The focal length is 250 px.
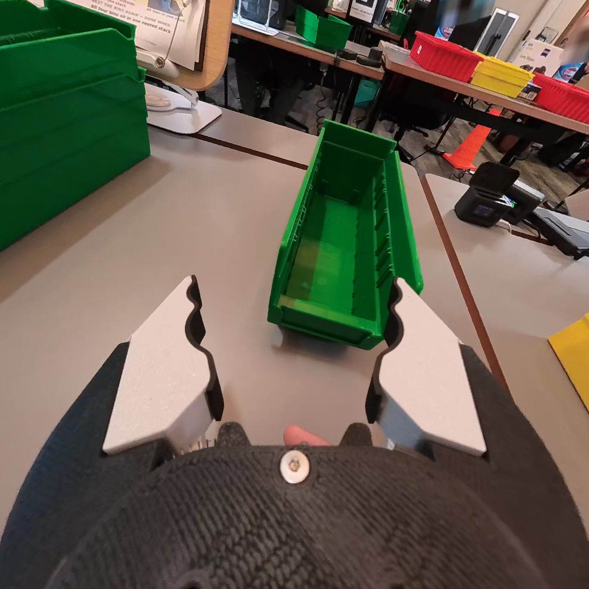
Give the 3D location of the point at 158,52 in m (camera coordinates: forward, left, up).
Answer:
(0.331, 0.182, 0.323)

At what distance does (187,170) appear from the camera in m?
0.38

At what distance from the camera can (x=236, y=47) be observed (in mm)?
1406

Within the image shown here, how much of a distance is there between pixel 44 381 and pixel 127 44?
1.156ft

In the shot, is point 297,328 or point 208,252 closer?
point 297,328

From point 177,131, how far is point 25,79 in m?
0.27

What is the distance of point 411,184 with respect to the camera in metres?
0.52

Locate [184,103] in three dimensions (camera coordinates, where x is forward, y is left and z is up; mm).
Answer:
(502, 223, 388)

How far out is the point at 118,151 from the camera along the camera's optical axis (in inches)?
12.36

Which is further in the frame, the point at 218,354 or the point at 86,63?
the point at 86,63

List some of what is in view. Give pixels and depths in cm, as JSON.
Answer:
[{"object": "single green bin", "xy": [344, 242], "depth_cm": 35.0}]

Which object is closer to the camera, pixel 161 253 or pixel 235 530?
pixel 235 530

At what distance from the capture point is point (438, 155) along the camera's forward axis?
2.85m

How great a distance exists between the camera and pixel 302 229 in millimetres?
331

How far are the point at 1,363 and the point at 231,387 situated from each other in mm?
164

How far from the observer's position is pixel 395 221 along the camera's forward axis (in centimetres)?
24.7

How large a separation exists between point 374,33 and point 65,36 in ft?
11.28

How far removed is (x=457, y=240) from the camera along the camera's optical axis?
16.95 inches
